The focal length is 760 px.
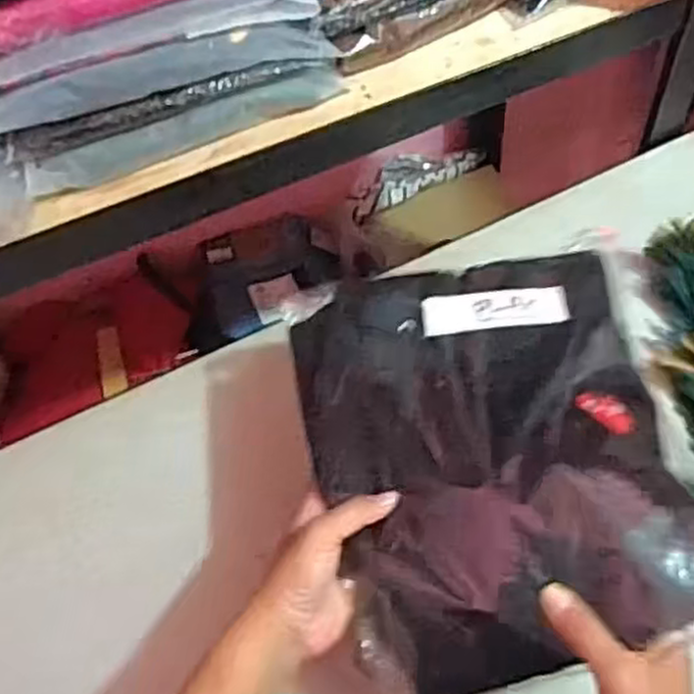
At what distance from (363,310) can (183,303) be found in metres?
0.735

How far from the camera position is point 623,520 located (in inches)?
17.21

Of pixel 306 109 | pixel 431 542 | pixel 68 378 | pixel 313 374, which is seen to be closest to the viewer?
pixel 431 542

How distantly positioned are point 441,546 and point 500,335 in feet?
0.470

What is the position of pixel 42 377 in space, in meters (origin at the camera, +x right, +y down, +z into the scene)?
(-0.448, 0.035, 1.217)

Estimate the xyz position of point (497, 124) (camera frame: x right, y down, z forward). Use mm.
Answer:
(263, -387, 1255)

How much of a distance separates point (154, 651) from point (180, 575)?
2.06 inches

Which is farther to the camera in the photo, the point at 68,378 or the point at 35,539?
the point at 68,378

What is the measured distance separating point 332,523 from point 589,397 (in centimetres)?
18.4

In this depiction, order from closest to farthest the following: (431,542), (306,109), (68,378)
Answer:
(431,542), (306,109), (68,378)

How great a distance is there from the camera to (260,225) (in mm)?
1279

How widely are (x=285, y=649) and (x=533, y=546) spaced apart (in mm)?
153

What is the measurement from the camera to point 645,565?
428mm

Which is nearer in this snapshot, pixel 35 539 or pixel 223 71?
pixel 223 71

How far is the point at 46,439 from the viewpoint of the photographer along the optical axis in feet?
2.304

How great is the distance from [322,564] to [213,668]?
7.8cm

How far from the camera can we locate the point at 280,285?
50.67 inches

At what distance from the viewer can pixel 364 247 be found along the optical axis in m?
1.279

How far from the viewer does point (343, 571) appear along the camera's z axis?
51.9 centimetres

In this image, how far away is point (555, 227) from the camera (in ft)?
2.488

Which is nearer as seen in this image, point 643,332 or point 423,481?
point 423,481

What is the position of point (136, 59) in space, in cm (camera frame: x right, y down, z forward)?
(-16.4, -22.6, 58.3)

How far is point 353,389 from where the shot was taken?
0.556 m
